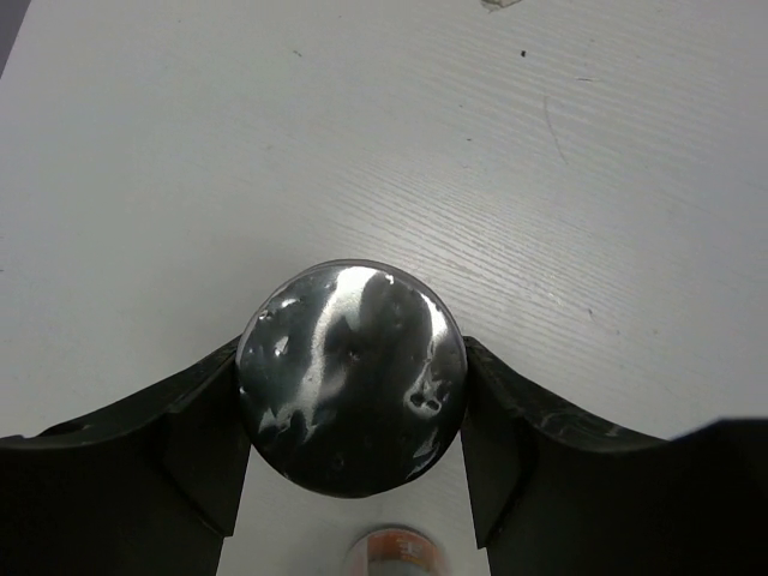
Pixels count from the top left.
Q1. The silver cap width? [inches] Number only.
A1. 2.3

